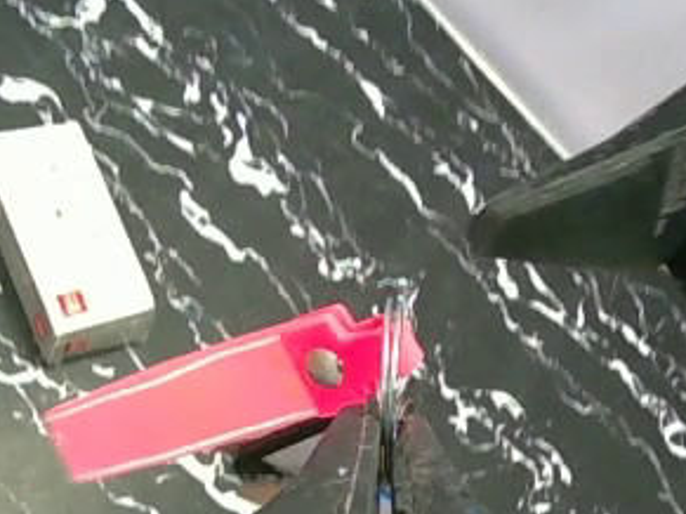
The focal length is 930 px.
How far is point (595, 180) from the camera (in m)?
0.232
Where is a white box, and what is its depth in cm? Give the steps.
Pixel: (48, 206)
Opposite edges: (19, 131), (106, 347)
Apparent span = √((106 - 19)² + (347 - 131)²) = 233 px
Actual span ≈ 11.8 cm
Depth = focal length × actual span / apparent span = 930 × 11.8 / 233 = 47.1 cm
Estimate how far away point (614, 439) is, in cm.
64.0
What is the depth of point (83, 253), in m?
0.457
